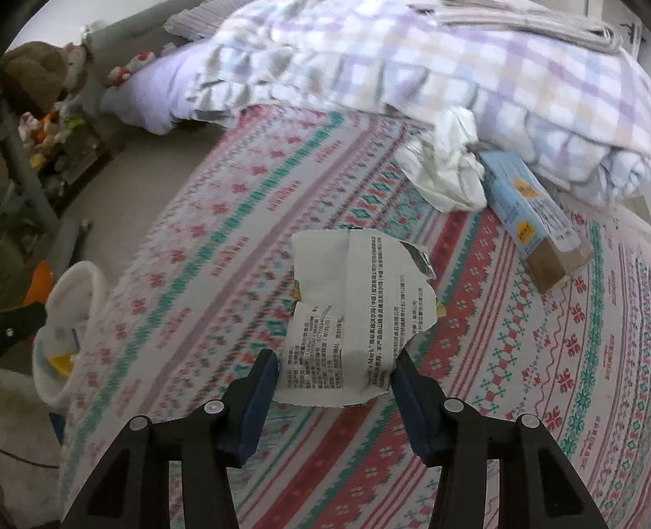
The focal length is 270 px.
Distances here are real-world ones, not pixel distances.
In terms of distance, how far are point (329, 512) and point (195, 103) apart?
545 mm

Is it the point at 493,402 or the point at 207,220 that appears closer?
the point at 493,402

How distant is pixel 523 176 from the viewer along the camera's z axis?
17.0 cm

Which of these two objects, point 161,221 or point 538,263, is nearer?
point 538,263

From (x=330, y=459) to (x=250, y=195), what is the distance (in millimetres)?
213

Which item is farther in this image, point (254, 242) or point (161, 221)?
point (161, 221)

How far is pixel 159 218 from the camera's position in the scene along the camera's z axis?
239 millimetres

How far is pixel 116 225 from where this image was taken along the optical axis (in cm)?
75.3

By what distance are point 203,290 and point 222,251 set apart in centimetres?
3.5

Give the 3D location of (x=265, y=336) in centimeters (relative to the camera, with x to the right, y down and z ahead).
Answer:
(-3.8, 4.4, 16.2)

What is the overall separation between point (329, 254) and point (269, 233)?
0.305ft

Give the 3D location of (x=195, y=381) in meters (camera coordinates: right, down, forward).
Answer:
(-0.086, 0.074, 0.149)

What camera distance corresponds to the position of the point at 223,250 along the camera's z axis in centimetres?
20.3

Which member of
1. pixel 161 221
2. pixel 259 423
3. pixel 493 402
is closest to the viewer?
pixel 259 423

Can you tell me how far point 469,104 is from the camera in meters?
0.176

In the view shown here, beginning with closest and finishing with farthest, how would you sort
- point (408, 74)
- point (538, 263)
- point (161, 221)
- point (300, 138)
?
point (538, 263)
point (408, 74)
point (161, 221)
point (300, 138)

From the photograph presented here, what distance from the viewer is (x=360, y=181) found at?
0.224m

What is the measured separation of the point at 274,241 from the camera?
0.200 metres

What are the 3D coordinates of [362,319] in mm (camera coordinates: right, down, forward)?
(15, 23, 109)

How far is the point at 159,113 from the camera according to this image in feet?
2.282

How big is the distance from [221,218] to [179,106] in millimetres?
621

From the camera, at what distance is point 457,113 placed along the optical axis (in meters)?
0.140

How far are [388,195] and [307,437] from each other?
18.5 cm
